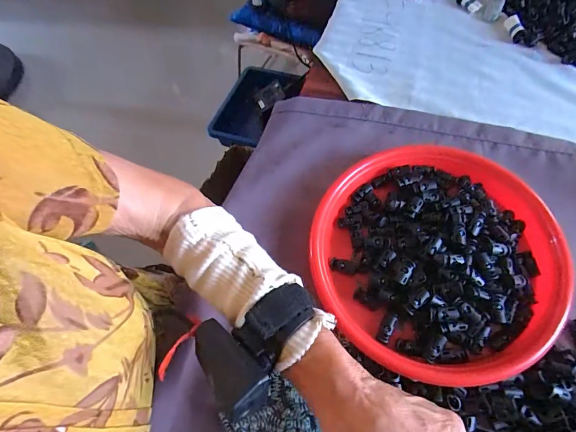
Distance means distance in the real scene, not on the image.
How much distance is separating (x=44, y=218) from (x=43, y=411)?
0.344 feet

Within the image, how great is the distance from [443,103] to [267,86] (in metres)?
0.591

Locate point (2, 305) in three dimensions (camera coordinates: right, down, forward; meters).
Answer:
(-0.136, 0.043, 0.181)

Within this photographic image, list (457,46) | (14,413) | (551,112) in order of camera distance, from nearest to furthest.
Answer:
(14,413), (551,112), (457,46)

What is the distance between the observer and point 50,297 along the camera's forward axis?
195 millimetres

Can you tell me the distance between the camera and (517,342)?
11.95 inches

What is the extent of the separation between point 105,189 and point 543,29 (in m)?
0.644

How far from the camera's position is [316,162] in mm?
454

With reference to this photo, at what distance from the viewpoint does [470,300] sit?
312 millimetres

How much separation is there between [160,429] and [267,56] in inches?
37.88

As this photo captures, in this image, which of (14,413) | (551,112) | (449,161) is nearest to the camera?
(14,413)

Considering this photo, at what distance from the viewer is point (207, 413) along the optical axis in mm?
326

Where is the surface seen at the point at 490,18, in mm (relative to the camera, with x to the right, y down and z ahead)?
(336, -328, 542)

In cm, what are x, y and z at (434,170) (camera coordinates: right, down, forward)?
(18.0, -5.6, 40.7)

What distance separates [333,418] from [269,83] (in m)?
0.894

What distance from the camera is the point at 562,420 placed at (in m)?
0.263

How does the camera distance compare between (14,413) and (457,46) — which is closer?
(14,413)

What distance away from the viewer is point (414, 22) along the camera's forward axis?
22.27 inches

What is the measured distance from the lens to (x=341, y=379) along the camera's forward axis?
219 mm

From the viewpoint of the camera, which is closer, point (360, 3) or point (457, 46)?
point (457, 46)

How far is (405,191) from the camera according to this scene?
15.34 inches

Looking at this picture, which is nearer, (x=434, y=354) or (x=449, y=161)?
(x=434, y=354)

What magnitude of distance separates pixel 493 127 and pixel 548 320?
0.251 metres
